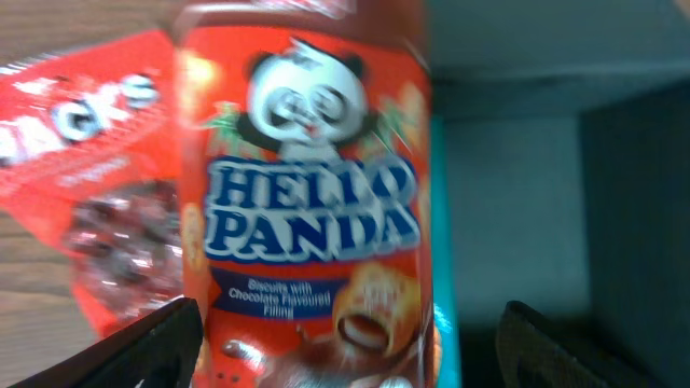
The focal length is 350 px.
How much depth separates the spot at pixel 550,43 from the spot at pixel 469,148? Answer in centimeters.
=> Measured from the camera, the spot at pixel 469,148 sits behind the spot at pixel 550,43 by 7.2 centimeters.
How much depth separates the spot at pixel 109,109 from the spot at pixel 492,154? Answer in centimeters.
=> Measured from the camera, the spot at pixel 492,154 sits behind the spot at pixel 109,109 by 4.5 centimeters.
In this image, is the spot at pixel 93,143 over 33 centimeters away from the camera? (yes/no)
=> no
